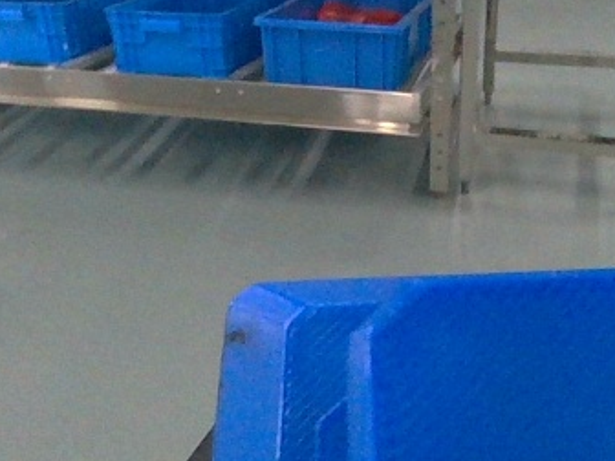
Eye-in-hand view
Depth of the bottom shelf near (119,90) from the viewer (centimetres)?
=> around 193.1 cm
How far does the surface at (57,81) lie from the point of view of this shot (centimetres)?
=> around 197.4 cm
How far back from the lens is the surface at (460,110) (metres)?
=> around 1.871 m
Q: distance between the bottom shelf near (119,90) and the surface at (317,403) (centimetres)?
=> around 195.5 cm
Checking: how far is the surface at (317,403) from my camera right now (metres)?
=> around 0.069 m
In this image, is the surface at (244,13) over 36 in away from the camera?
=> yes
